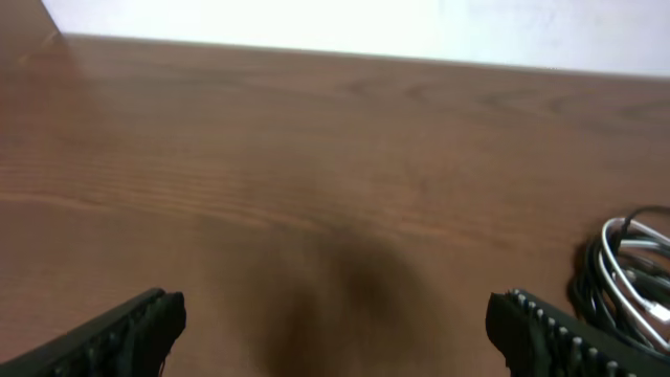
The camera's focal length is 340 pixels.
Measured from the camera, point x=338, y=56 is 0.557 meters away.
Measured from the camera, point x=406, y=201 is 0.366 meters away.
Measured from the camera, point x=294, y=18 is 0.530 meters away.
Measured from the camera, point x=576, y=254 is 0.328 meters away.
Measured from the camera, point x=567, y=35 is 0.509 meters away.
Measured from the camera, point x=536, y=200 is 0.372 meters away.
